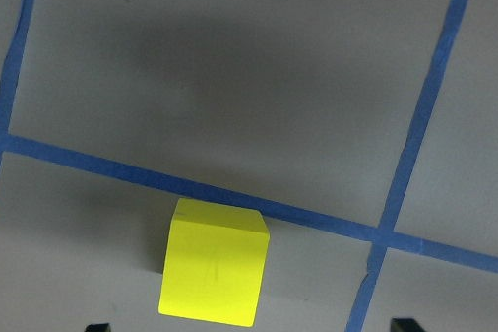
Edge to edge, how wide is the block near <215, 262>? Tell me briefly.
The estimated width of the block near <215, 262> is 0.046 meters.

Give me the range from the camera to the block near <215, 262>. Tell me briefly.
Relative to the camera, the block near <215, 262> sits at a depth of 0.209 meters.

